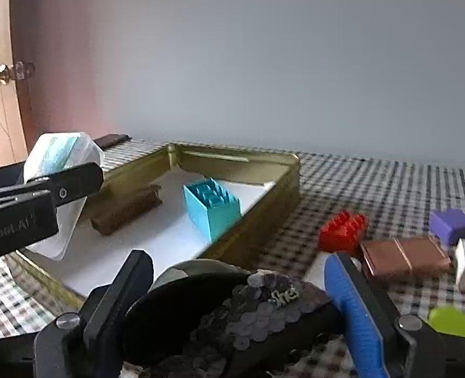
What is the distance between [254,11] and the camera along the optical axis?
19.90 inches

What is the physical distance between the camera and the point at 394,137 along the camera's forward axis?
0.47m

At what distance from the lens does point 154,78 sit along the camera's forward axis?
662 millimetres

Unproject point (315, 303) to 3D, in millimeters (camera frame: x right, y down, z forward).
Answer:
(24, 34, 89)

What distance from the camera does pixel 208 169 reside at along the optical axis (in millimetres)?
448

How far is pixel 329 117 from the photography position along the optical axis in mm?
517

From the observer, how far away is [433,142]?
1.452 ft

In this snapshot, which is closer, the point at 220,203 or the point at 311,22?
the point at 220,203

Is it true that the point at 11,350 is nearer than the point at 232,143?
Yes

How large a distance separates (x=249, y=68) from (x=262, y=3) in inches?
4.71

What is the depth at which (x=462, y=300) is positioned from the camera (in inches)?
7.64

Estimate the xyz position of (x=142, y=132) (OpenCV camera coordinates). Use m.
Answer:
(-0.209, -0.128, 0.734)

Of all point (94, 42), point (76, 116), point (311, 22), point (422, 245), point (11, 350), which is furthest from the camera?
point (76, 116)

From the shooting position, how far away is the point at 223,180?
0.44 metres

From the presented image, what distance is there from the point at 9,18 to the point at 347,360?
1044mm

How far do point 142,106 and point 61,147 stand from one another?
22.09 inches

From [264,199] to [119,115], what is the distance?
594 mm
